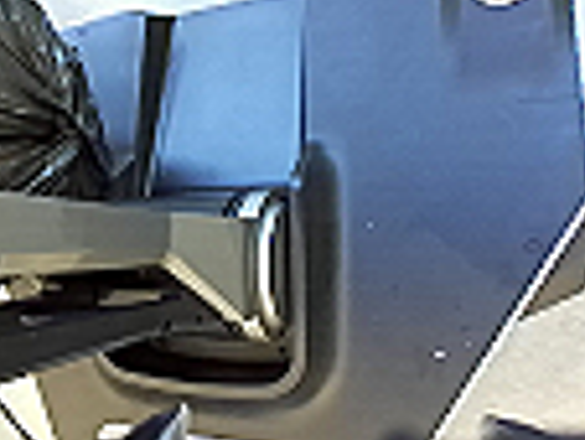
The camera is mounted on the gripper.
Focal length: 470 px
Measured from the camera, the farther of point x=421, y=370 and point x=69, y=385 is point x=69, y=385.
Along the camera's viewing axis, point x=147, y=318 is 0.26 m out.
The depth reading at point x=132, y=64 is 0.50 m.
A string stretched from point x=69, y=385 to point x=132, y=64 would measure 0.36 m.
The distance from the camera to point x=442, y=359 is 0.38 m.
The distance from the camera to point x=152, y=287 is 0.28 m.
